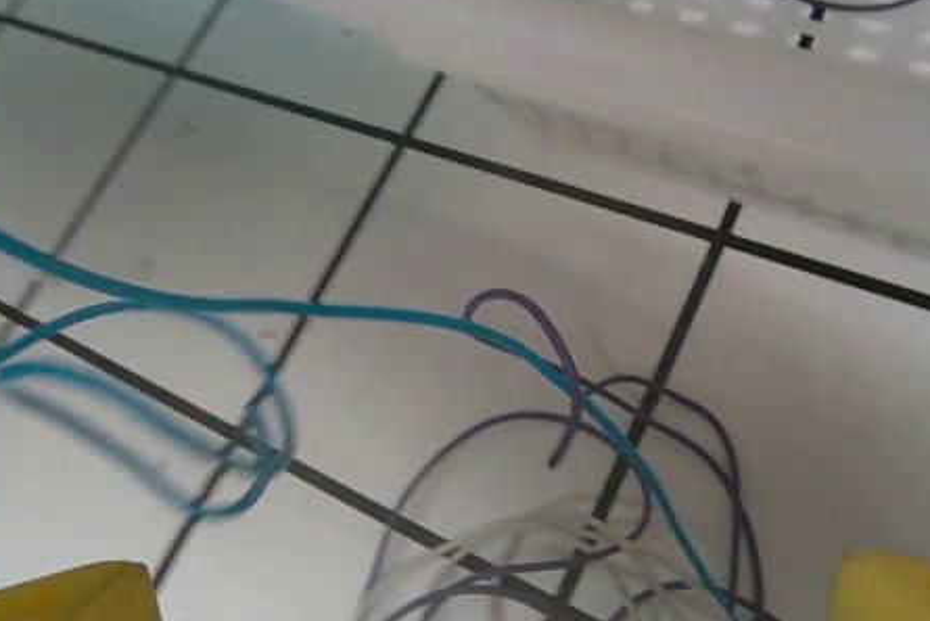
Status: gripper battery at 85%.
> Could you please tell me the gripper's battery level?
85%
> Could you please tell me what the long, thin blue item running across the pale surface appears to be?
It appears to be a flexible cord or wire.
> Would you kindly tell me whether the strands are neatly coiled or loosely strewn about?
Loosely strewn about
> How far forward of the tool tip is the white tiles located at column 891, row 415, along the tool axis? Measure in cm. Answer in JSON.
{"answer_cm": 8.6}
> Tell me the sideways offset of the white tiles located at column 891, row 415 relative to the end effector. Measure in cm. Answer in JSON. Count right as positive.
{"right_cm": 9.1}
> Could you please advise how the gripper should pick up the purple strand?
Pinch it gently at a spot clear of the other strands and lift slowly so that it doesn't snag.
